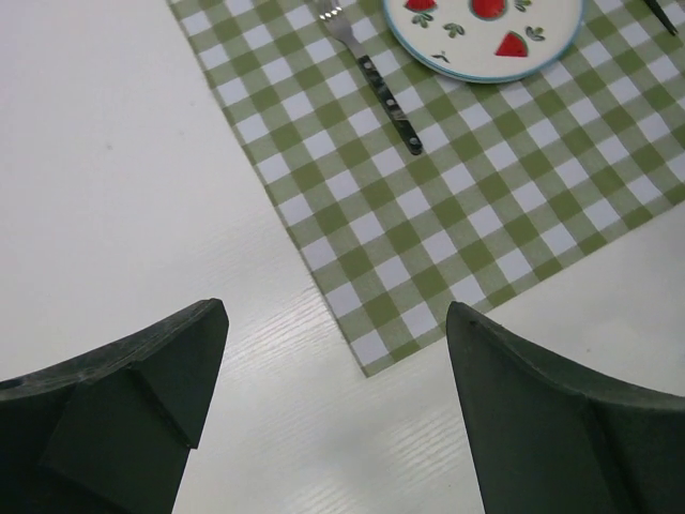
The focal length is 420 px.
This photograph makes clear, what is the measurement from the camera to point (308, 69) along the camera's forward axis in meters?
0.427

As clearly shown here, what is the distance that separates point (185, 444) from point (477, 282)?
309mm

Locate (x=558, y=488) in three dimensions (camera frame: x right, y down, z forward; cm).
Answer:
(3.5, 3.7, 6.8)

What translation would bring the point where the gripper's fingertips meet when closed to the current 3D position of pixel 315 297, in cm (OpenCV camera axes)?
(-2.4, 1.6, 22.5)

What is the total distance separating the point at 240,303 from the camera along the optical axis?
0.374m

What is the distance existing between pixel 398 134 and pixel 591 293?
0.230m

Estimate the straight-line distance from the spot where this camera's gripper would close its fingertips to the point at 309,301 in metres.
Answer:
0.227

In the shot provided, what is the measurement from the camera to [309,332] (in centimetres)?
36.7

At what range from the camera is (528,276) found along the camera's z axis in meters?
0.376

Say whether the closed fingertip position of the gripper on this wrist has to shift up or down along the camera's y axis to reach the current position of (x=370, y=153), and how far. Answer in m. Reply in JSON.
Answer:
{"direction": "up", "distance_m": 0.120}

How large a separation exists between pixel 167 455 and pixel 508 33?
478 millimetres

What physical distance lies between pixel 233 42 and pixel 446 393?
15.97 inches

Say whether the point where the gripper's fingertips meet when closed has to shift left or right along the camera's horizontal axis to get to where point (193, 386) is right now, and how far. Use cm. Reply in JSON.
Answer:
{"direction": "left", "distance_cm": 3.9}

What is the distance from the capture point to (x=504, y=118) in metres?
0.411

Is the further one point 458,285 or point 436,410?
point 458,285

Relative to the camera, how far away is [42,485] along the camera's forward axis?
2.57 inches

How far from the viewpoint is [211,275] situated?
380mm

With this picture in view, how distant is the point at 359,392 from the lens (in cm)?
35.5

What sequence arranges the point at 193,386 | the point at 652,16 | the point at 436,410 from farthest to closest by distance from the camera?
1. the point at 652,16
2. the point at 436,410
3. the point at 193,386

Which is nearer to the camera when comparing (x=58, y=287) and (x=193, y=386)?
(x=193, y=386)

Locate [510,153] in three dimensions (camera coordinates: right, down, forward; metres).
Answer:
(0.158, -0.104, 0.404)

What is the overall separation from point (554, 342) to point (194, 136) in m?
0.387

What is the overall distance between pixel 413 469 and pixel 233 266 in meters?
0.232

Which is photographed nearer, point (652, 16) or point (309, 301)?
point (309, 301)

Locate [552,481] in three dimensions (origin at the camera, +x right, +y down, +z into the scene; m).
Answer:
(0.034, 0.037, 0.069)

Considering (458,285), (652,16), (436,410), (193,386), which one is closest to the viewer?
(193,386)

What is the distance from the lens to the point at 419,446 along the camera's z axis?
0.344m
